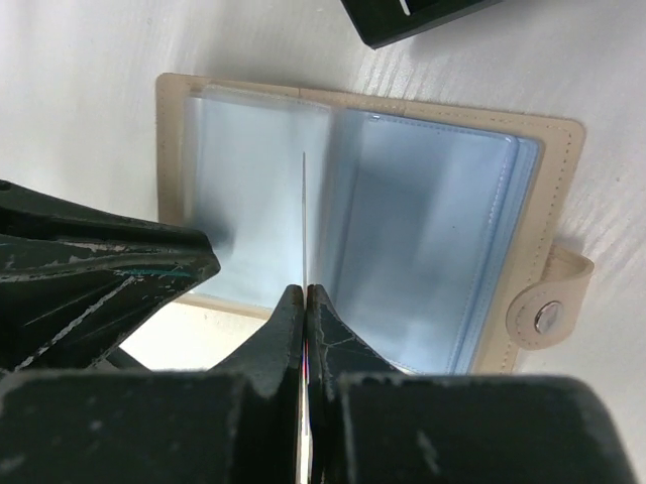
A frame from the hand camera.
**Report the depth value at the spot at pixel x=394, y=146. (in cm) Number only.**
16.5

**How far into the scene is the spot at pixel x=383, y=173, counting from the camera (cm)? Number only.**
16.8

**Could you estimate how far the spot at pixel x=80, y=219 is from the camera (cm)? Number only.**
14.7

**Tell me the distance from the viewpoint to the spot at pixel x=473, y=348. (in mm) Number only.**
174

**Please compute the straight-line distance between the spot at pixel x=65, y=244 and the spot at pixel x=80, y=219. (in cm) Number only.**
1.4

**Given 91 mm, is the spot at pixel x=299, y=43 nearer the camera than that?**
no

